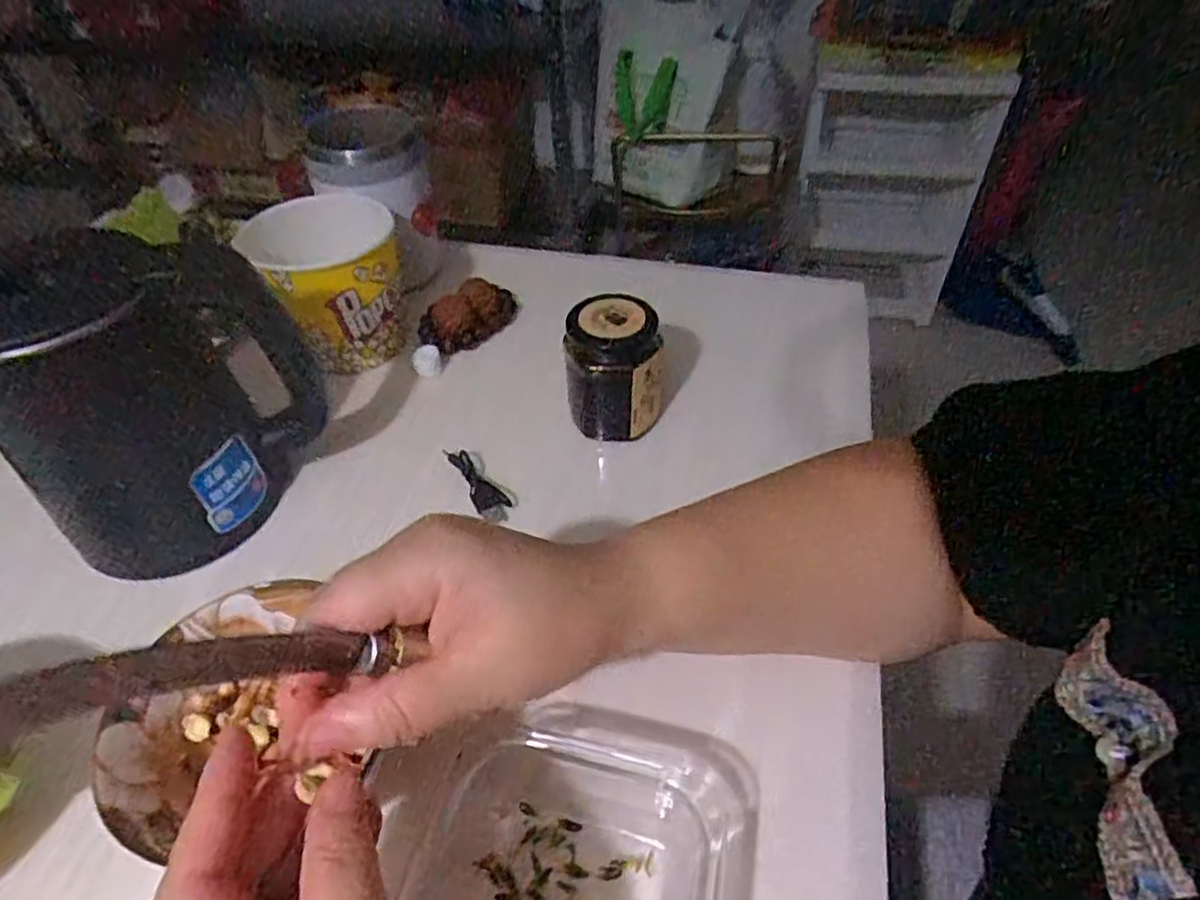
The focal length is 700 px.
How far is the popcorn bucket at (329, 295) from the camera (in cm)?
53.3
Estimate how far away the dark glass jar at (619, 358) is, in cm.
48.1
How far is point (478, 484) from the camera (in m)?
0.455
